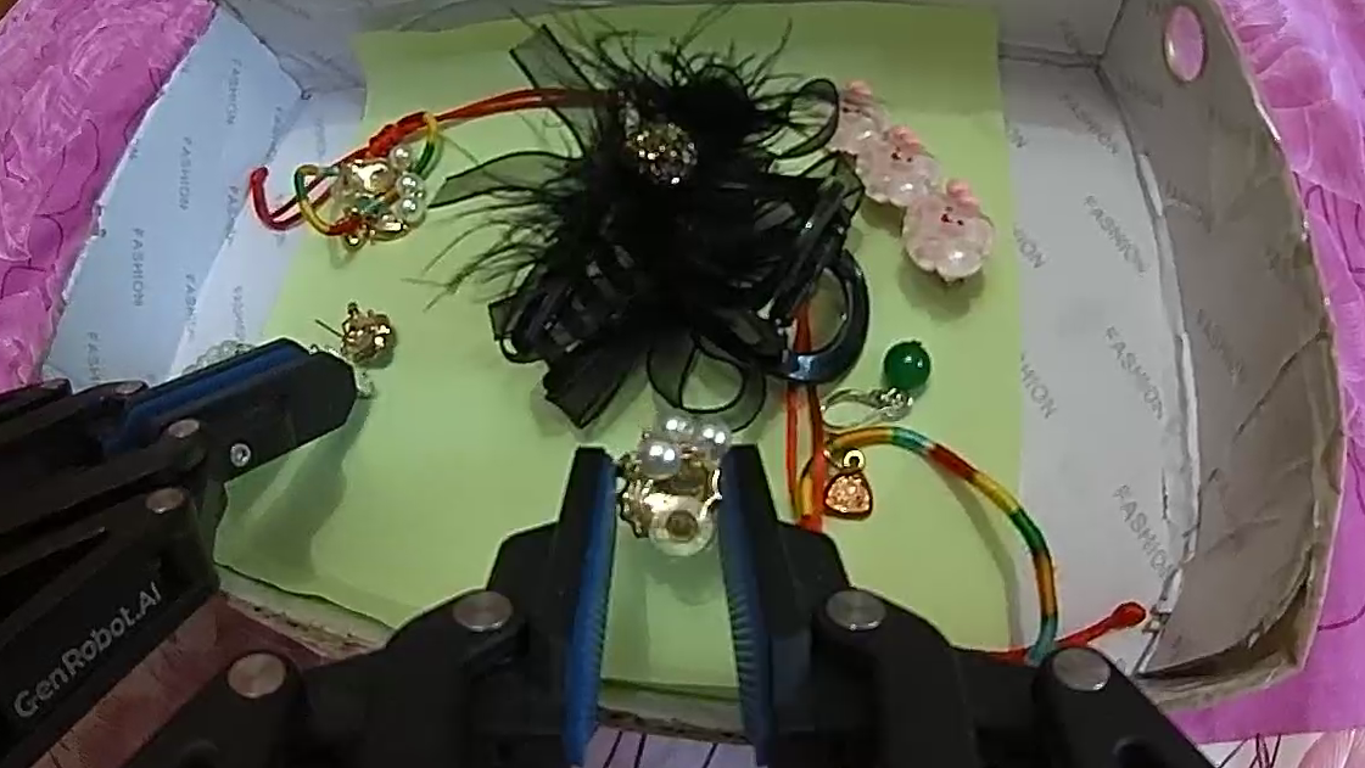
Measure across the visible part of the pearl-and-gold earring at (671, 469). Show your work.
True span ~ 2.3 cm
Edge pixels: (660, 544), (680, 412)
Span in the image = sqrt((680 - 660)**2 + (544 - 412)**2) = 134 px
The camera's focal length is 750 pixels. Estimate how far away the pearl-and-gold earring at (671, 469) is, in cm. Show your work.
Depth = focal length * true span / span in the image = 750 * 2.3 / 134 = 12.9 cm
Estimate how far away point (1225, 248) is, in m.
0.12
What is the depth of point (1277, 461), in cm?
8.7
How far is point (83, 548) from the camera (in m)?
0.08
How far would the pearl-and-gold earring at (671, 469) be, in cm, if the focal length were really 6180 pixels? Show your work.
Depth = focal length * true span / span in the image = 6180 * 2.3 / 134 = 106.1 cm
